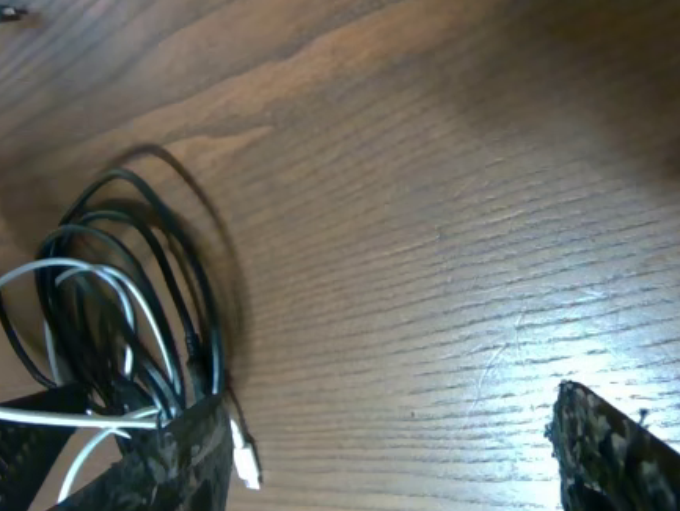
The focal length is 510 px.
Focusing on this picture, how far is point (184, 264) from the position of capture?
0.237 metres

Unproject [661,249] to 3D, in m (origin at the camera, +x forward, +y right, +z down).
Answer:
(0.131, 0.088, -0.002)

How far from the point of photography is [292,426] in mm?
225

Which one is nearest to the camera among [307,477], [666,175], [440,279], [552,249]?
[666,175]

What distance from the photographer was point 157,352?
0.262m

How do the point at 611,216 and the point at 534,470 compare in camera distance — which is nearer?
the point at 611,216

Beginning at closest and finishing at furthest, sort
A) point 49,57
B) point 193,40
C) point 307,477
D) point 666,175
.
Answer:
1. point 666,175
2. point 193,40
3. point 307,477
4. point 49,57

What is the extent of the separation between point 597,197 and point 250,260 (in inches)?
5.28

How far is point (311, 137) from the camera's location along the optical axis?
184mm

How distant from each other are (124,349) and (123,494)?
22.2 centimetres

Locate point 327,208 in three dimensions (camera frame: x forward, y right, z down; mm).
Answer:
(187, -4, -17)

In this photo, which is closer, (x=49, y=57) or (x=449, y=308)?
(x=449, y=308)

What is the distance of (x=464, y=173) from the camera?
15.7 centimetres

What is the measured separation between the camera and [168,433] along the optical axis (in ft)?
0.257

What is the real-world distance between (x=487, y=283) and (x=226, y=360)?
0.130 m

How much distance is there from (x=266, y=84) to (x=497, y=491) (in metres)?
0.169

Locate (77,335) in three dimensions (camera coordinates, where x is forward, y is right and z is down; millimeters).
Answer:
(285, -141, 43)

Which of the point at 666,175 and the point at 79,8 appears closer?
the point at 666,175

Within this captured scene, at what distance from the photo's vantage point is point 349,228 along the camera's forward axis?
0.605ft

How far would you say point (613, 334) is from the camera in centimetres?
14.3

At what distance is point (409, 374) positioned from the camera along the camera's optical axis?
18.6 cm

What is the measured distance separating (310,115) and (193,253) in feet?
0.286

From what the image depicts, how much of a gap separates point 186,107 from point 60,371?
179 mm
